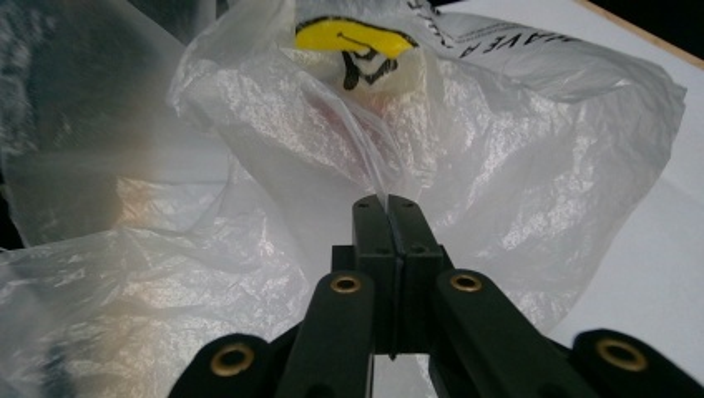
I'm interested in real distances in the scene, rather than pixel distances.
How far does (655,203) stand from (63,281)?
39.0 cm

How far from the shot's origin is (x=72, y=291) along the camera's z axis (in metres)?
0.217

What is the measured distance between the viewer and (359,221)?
0.328 ft

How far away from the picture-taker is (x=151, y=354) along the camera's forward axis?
7.92 inches

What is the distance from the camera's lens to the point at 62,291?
216mm

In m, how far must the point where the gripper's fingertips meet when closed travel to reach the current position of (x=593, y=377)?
0.068

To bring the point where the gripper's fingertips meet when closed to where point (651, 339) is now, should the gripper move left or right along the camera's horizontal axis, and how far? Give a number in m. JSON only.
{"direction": "right", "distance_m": 0.153}

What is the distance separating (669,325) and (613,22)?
1.195 ft

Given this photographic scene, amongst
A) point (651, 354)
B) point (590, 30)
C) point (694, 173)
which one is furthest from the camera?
point (590, 30)

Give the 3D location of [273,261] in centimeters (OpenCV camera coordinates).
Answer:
(-4.9, 3.9, 22.7)

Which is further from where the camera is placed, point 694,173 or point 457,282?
point 694,173

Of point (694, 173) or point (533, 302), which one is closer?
point (533, 302)

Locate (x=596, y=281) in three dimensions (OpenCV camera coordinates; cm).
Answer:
(14.7, 4.9, 21.4)

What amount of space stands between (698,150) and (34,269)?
47.2 centimetres

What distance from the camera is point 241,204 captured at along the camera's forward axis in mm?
247

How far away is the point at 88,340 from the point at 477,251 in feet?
0.734

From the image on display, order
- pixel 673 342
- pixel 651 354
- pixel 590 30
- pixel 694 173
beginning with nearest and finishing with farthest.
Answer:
pixel 651 354 → pixel 673 342 → pixel 694 173 → pixel 590 30

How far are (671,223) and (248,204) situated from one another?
28.3 cm

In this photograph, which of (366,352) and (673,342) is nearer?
(366,352)

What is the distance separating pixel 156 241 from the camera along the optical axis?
237 mm

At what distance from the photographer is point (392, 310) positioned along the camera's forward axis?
82 millimetres

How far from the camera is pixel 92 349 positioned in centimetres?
20.1

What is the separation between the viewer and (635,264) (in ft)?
0.721

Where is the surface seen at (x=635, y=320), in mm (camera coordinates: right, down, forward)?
(158, 68, 199)

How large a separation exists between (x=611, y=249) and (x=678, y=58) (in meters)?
0.265

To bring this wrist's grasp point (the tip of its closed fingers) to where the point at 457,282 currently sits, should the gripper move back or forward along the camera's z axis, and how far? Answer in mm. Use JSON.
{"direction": "back", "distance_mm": 40}

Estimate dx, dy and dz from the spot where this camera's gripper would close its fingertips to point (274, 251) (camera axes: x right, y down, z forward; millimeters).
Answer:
(-57, 27, 117)
